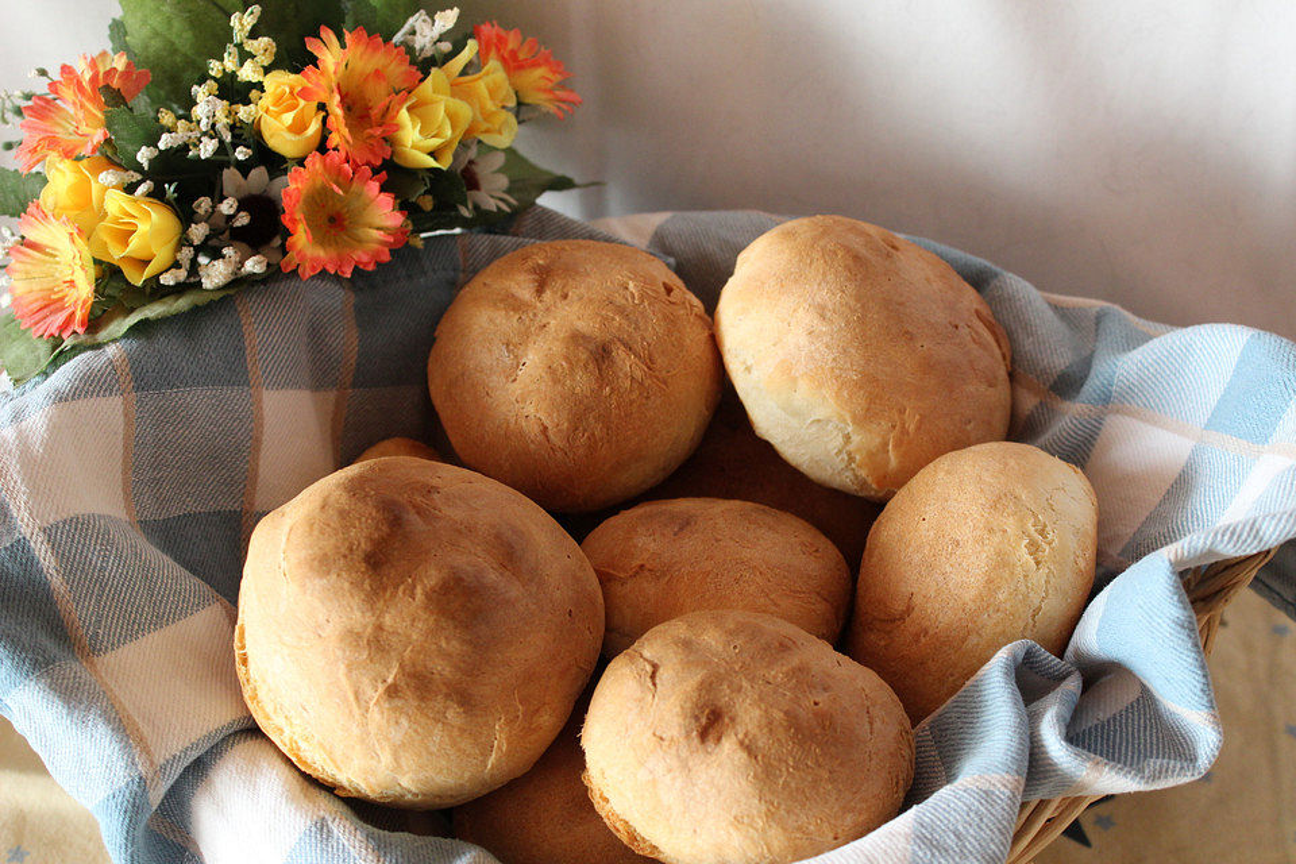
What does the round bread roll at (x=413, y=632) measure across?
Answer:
~101 mm
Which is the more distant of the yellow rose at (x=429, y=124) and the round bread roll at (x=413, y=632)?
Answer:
the yellow rose
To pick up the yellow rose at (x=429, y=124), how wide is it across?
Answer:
~24 mm
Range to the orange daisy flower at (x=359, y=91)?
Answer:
~475 mm
